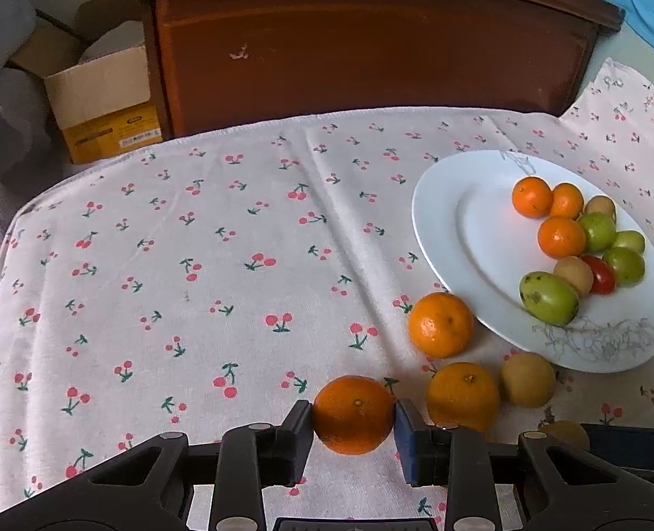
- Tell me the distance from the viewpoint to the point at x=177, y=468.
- 0.081m.
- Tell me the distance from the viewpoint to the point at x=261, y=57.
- 0.294m.
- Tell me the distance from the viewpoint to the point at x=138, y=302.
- 0.211m.
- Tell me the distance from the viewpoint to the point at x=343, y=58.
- 0.313m.
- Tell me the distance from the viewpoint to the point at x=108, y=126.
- 0.411m.
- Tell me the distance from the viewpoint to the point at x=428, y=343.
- 0.185m.
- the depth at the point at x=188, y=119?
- 0.316m.
